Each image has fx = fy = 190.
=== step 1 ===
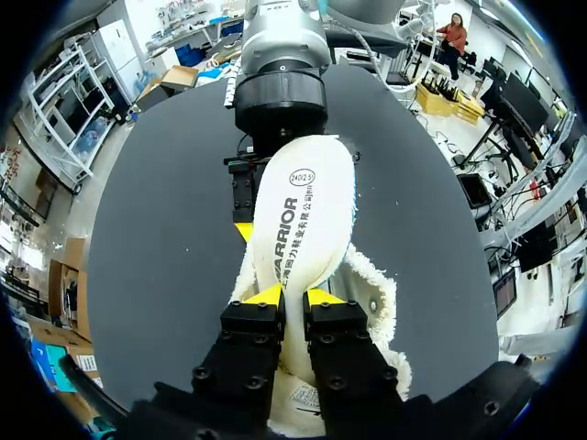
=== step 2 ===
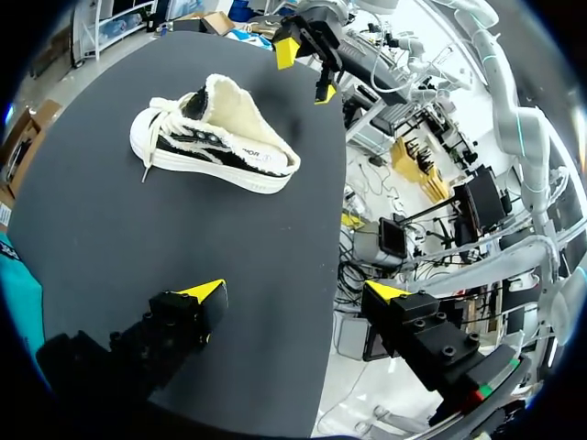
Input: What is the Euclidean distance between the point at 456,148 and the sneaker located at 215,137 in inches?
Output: 259
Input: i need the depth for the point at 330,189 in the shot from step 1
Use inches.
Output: 3
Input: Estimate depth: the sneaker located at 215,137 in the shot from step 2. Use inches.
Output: 7
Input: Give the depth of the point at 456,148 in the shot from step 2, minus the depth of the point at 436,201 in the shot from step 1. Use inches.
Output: 152
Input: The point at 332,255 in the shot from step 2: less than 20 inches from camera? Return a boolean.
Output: true
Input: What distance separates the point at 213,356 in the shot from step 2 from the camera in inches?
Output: 7
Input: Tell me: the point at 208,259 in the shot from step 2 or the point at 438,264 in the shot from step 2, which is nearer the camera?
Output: point at 208,259 in the shot from step 2
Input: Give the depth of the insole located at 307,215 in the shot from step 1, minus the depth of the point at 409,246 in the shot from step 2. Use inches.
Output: -38
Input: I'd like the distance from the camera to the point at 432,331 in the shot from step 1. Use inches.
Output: 6
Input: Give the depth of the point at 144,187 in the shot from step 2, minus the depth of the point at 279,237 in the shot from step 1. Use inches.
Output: 4
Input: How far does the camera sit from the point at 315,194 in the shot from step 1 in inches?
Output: 3
